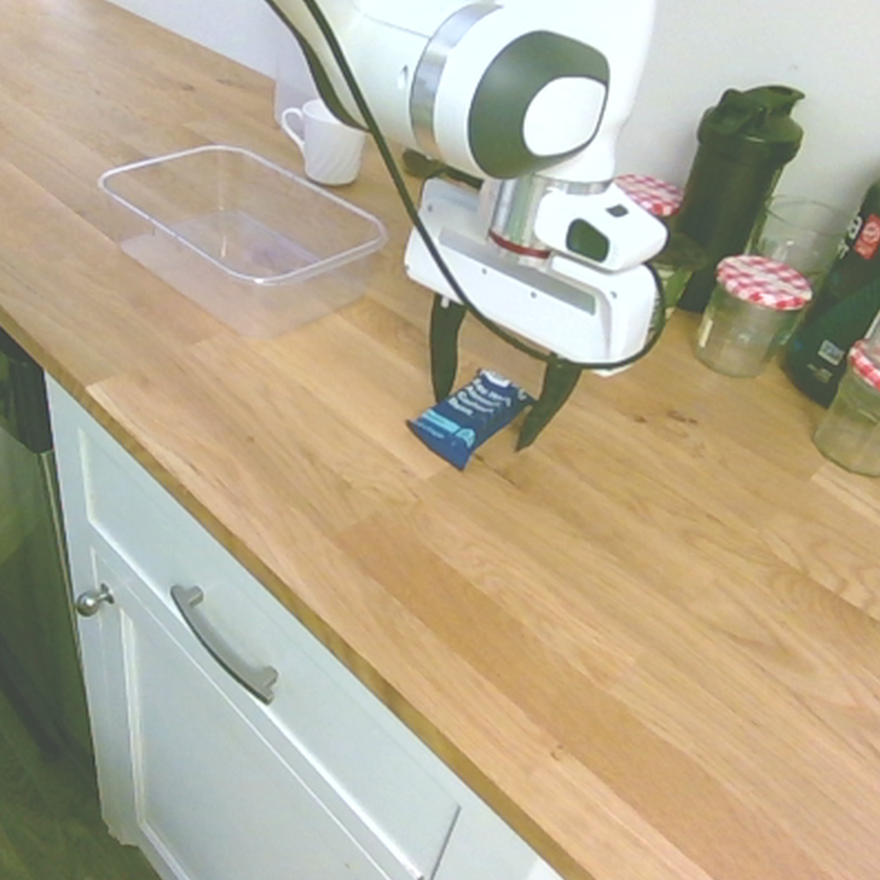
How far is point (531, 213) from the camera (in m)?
0.574
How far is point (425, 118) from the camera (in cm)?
49.9
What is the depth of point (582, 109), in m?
0.495
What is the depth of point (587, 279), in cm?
58.0
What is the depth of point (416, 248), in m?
0.685
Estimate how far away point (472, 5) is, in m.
0.492
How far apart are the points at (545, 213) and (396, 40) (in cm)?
14.9
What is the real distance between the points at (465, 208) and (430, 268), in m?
0.060
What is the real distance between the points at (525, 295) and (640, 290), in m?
0.084
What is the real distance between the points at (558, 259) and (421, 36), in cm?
17.8
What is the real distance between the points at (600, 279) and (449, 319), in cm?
14.9
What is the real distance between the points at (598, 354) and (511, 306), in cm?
7.5
